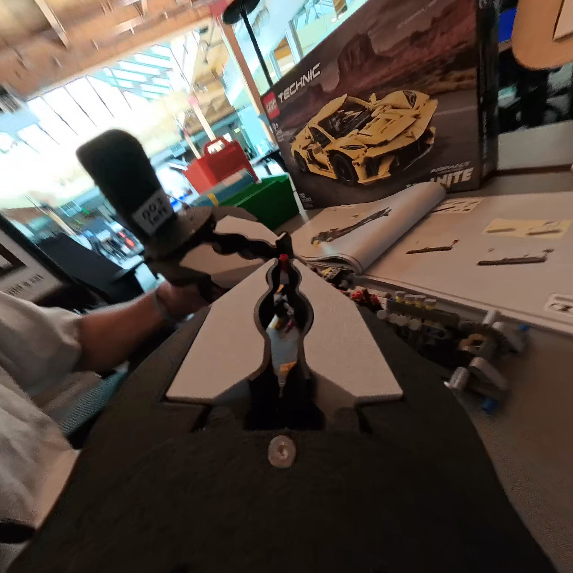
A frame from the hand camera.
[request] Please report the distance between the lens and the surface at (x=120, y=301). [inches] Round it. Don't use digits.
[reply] forty-nine inches
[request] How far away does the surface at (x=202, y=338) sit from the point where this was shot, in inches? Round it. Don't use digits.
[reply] three inches
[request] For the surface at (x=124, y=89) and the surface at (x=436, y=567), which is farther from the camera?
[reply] the surface at (x=124, y=89)
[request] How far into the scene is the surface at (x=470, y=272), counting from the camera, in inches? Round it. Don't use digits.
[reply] nine inches
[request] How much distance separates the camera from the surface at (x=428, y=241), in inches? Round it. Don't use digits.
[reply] twelve inches
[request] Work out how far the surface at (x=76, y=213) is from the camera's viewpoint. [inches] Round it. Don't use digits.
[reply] one hundred eighty-eight inches
